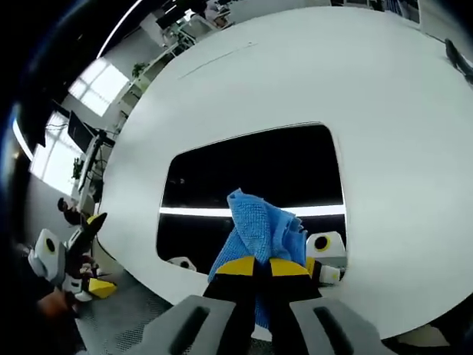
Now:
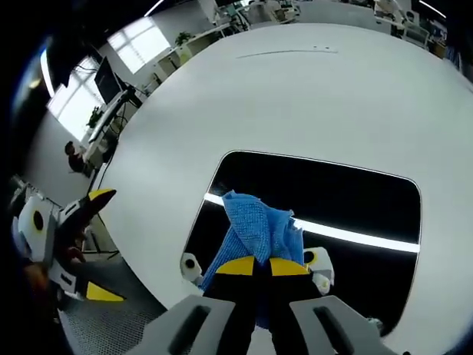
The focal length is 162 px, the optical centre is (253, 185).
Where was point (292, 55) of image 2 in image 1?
[228, 57]
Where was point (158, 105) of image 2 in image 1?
[129, 137]
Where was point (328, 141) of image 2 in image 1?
[254, 117]
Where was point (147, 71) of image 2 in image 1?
[113, 110]
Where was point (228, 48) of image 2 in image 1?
[177, 68]
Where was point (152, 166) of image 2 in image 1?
[135, 187]
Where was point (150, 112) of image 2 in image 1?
[124, 145]
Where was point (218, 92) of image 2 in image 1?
[172, 111]
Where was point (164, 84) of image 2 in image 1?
[130, 116]
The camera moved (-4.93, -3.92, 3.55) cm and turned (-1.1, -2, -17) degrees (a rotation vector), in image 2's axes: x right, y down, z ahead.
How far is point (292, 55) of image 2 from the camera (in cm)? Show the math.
Match in image 1: (228, 57)
Lens distortion: too large to triangulate
Depth by eye ≈ 29.8 cm
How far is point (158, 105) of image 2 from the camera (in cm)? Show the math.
Match in image 1: (129, 137)
Lens distortion: too large to triangulate
Depth by eye ≈ 41.0 cm
